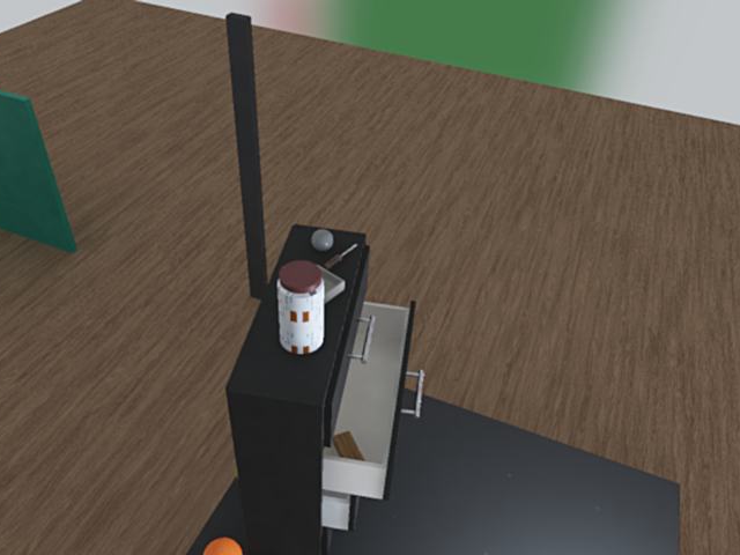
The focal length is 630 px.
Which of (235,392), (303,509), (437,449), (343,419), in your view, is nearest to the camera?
(235,392)

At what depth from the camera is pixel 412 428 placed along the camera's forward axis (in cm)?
161.1

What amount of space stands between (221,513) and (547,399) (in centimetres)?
168.3

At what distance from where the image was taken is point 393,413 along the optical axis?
3.850 ft

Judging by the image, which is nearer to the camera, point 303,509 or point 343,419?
point 303,509

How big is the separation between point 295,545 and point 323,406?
1.516 ft

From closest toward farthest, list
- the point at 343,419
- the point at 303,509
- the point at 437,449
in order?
the point at 303,509
the point at 343,419
the point at 437,449

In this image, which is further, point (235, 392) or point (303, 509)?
point (303, 509)

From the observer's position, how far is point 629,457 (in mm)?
2492

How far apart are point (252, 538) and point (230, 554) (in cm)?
5.2

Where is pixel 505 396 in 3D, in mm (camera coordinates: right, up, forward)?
(579, -506, 2688)

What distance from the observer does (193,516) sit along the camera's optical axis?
2.195m

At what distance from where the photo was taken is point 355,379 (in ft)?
4.435

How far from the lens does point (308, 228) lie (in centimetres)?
130.5

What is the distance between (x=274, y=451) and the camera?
106.3cm

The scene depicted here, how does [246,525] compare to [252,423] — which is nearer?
[252,423]

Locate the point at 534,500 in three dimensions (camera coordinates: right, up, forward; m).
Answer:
(0.386, -0.522, 1.479)

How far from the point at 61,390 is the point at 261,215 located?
109.4 centimetres

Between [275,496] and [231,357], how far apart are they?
1.657 meters

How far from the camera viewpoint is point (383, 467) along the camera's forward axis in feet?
3.560

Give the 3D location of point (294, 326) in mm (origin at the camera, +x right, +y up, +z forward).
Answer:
(-120, -78, 994)

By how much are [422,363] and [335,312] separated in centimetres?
173.3

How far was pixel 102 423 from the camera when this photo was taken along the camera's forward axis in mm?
2459
